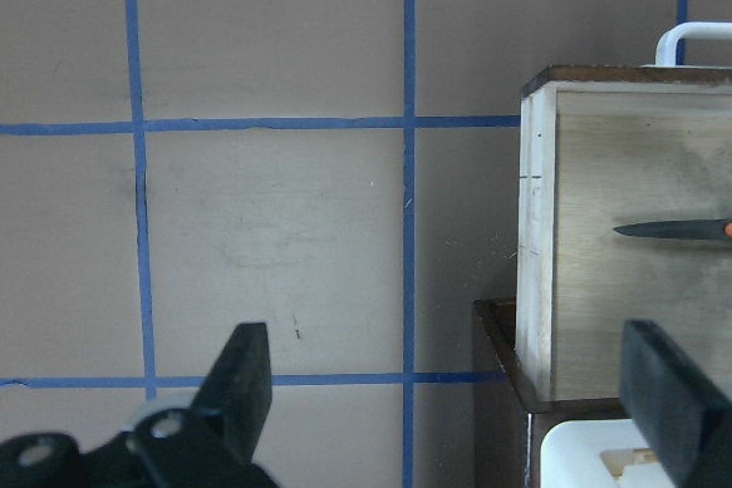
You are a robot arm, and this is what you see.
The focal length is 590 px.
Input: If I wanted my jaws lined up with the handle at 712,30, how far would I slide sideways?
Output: 182 millimetres right.
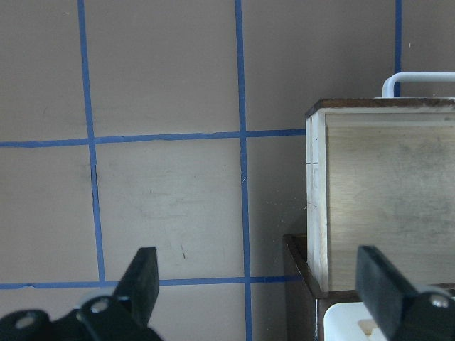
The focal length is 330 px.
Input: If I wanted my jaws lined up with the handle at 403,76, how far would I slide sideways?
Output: 174 millimetres right.
